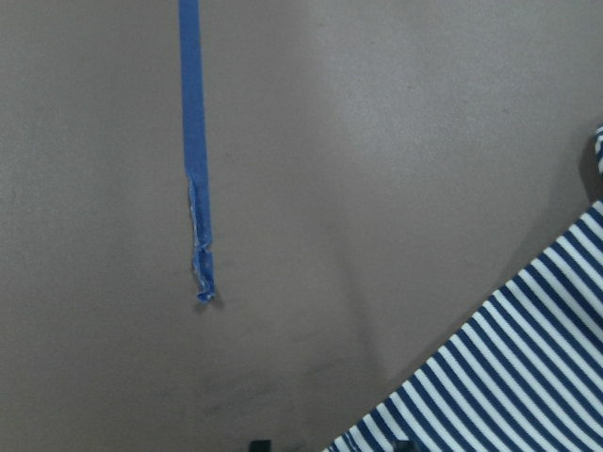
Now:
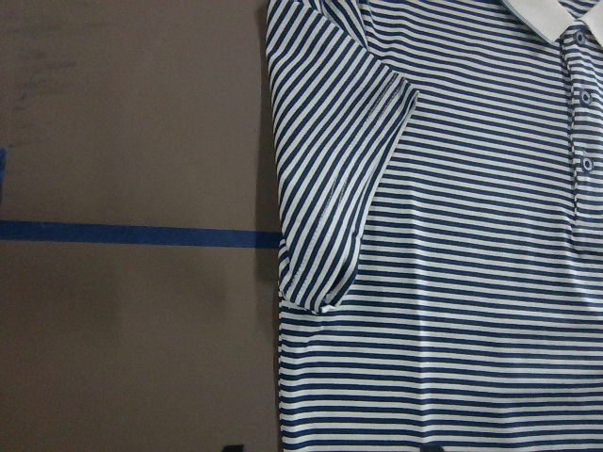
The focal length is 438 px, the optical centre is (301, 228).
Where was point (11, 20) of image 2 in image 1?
[205, 387]
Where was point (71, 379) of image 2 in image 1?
out of view
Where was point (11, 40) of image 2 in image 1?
[210, 421]
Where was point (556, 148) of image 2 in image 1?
out of view
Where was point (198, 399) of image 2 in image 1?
out of view
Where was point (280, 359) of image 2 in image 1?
out of view
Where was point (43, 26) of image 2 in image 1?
[248, 387]
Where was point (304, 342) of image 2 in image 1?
out of view
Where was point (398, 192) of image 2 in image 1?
out of view
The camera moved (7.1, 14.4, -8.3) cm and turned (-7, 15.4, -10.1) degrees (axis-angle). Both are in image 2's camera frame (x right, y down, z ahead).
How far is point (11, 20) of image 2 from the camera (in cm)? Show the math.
In image 1: (205, 387)
Lens distortion: small
With the camera's turn undone = (205, 387) rotated by (7, -15.4, 10.1) degrees = (52, 311)
Disparity in y = 311 - 20 = 291 px
Pixels from centre = 311 - 228 = 83 px
Depth = (focal length × move down - pixels from centre × move ahead) / disparity = (438 × 14.4 - 83 × (-8.3)) / 291 = (6307.2 - (-688.9)) / 291 = 6996.1 / 291 = 24.0 cm
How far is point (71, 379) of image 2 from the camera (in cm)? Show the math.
In image 1: out of view, so can't triangulate
Depth ≈ 22.3 cm
